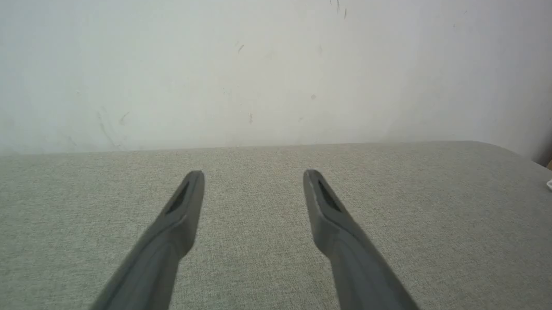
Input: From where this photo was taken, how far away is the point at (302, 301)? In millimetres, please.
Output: Depth: 179 millimetres.
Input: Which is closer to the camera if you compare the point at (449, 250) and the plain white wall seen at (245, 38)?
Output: The point at (449, 250) is closer.
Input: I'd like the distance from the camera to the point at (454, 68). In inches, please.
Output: About 22.6 inches from the camera.
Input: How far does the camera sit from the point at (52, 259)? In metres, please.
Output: 0.179 metres from the camera.
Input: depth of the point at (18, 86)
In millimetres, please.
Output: I'd estimate 364 millimetres.
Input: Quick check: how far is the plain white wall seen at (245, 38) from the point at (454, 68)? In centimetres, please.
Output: Somewhere around 48.0 centimetres.
